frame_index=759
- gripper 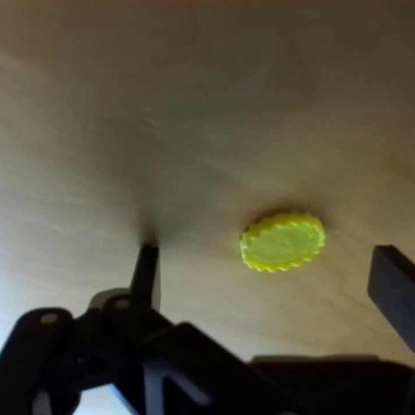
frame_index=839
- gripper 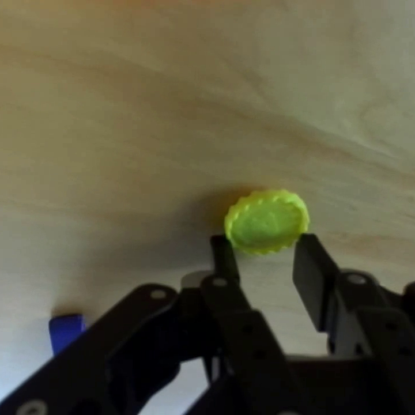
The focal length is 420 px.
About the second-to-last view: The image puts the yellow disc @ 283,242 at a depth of 15 cm.
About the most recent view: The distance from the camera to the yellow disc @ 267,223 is 16 cm.
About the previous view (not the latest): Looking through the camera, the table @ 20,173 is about 12 cm away.
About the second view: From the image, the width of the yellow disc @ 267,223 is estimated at 3 cm.
